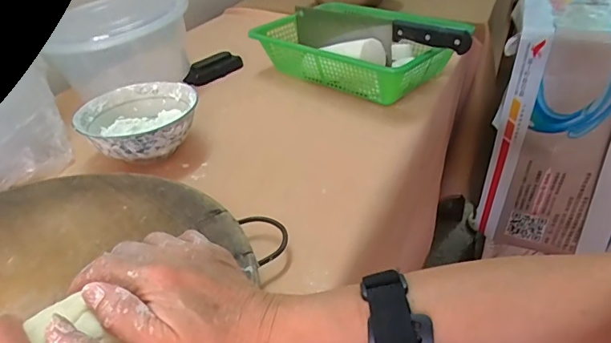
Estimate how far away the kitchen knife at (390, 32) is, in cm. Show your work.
Edge pixels: (296, 25), (469, 50)
Physical size across the view ≈ 26.5 cm
Apparent size = √((469 − 296)² + (50 − 25)²) = 175 px
Focal length ≈ 450 px
Depth = focal length × physical size ÷ apparent size = 450 × 26.5 ÷ 175 = 68.1 cm
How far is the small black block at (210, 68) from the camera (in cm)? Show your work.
Edge pixels: (183, 81), (240, 56)
Physical size across the view ≈ 10.9 cm
Apparent size = √((240 − 183)² + (81 − 56)²) = 62 px
Depth = focal length × physical size ÷ apparent size = 450 × 10.9 ÷ 62 = 79.1 cm
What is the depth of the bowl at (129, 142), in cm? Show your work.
Edge pixels: (72, 123), (196, 106)
Physical size across the view ≈ 16.0 cm
Apparent size = √((196 − 72)² + (123 − 106)²) = 125 px
Depth = focal length × physical size ÷ apparent size = 450 × 16.0 ÷ 125 = 57.6 cm
